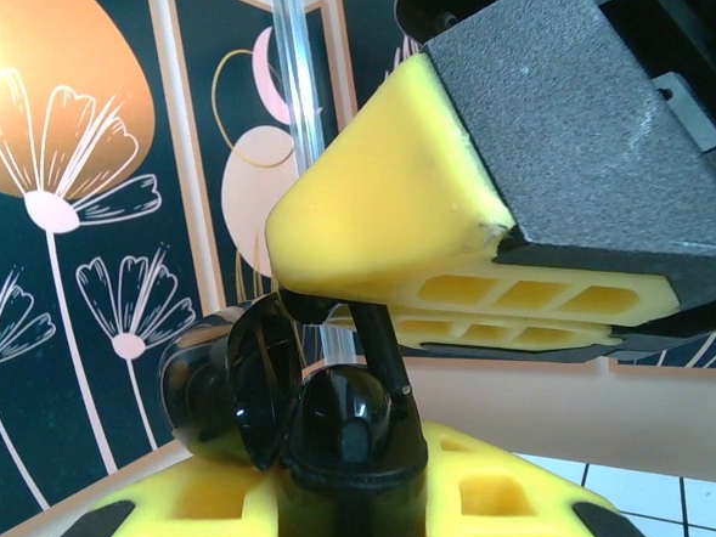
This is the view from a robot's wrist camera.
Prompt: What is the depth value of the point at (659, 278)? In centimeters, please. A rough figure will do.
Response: 7 cm

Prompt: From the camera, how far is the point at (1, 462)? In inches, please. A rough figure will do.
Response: 17 in

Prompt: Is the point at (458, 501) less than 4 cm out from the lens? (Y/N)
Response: N

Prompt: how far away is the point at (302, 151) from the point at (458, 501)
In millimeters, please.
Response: 822 mm

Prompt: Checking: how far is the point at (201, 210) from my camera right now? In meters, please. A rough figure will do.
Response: 0.66 m

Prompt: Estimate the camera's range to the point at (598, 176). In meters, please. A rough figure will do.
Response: 0.06 m

